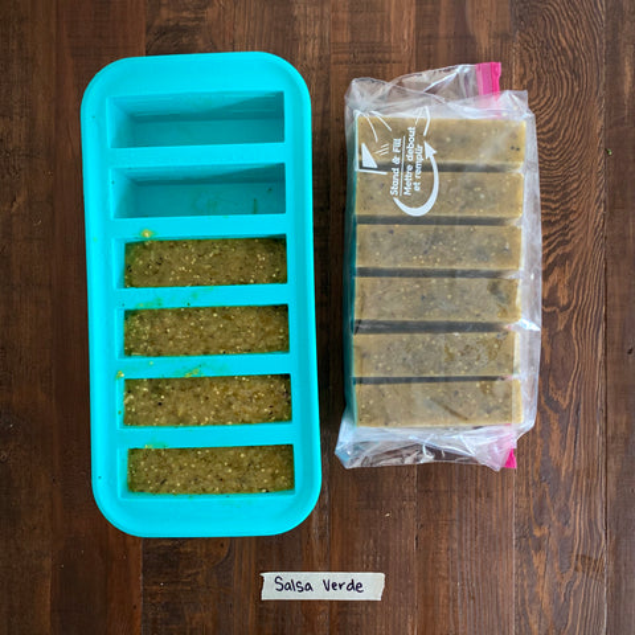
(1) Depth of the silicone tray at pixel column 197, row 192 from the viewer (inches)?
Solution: It's roughly 18.9 in from the lens.
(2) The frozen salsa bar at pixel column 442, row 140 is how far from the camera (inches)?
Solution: About 18.0 in.
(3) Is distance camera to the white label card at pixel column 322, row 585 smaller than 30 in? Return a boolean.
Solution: True
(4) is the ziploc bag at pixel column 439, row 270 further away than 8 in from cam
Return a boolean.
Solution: True
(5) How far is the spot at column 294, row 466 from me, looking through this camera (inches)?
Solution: I'd say 17.7 in.
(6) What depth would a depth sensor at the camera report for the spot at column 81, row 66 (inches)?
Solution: About 19.8 in.
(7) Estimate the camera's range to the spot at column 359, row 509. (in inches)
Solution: It's roughly 20.0 in from the lens.
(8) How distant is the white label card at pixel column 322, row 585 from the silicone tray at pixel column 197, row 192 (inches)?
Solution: It's about 11.5 in.
